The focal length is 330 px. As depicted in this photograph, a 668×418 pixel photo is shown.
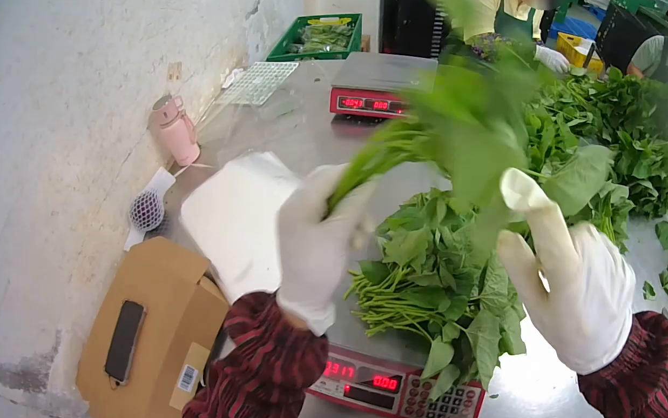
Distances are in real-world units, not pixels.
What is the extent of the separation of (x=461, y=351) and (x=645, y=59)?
5.688ft

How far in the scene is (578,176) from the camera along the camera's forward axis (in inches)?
9.72

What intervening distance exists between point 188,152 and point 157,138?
0.389 feet

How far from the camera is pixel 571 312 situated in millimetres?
137

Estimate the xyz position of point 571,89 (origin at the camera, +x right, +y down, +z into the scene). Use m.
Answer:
(0.871, -0.504, 0.985)

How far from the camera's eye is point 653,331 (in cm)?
15.5

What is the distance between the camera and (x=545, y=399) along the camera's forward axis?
453mm

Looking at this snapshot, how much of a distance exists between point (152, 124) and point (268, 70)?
22.32 inches

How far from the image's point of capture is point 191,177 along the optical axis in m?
0.999

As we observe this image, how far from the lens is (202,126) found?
1111 millimetres

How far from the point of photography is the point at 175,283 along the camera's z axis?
1.984 ft

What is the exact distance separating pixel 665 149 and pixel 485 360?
88.0cm

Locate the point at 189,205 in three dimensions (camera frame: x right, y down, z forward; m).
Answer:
(-0.379, -0.017, 0.806)

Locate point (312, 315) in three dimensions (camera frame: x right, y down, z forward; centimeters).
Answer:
(-1.9, 8.1, 25.0)

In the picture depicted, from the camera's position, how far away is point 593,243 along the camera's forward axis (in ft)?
0.464

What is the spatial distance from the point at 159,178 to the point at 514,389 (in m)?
0.988

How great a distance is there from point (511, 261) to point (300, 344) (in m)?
0.178

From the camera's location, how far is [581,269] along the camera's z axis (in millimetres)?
134
